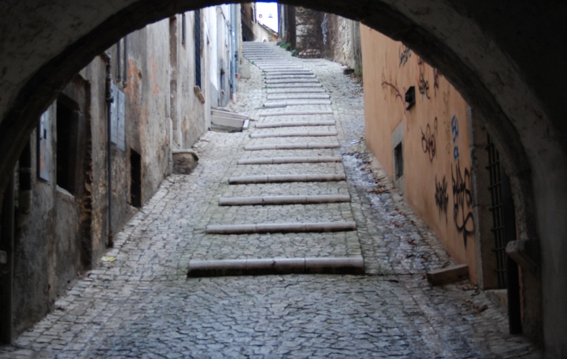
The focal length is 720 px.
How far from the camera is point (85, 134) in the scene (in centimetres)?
768

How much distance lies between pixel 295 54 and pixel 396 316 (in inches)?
1101

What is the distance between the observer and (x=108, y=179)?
27.6 feet

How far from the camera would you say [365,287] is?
22.5ft

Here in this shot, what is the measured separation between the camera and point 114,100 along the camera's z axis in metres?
8.62

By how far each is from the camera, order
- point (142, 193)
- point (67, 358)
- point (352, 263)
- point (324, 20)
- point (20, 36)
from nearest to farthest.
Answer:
point (20, 36) → point (67, 358) → point (352, 263) → point (142, 193) → point (324, 20)

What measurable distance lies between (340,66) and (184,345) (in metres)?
22.7

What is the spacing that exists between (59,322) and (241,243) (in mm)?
2837

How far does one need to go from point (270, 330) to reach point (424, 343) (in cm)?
119

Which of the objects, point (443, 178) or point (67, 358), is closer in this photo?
point (67, 358)

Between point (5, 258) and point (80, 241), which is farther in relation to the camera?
point (80, 241)

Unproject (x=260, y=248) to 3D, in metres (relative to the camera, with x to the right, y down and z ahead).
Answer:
(-0.26, 0.79, 8.17)

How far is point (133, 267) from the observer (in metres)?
7.81

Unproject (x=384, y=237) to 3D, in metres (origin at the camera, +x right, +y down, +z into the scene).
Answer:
(1.19, 0.68, 8.48)

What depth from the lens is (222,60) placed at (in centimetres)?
2111

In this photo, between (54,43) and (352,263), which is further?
(352,263)

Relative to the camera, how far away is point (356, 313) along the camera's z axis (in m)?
6.07

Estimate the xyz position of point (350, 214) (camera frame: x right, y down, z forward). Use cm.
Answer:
(88, 45, 942)

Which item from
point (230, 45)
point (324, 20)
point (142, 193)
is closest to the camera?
point (142, 193)

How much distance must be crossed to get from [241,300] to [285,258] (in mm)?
1163

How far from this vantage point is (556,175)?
4.29 meters

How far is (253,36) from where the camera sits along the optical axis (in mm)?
45241

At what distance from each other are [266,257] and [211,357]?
110 inches
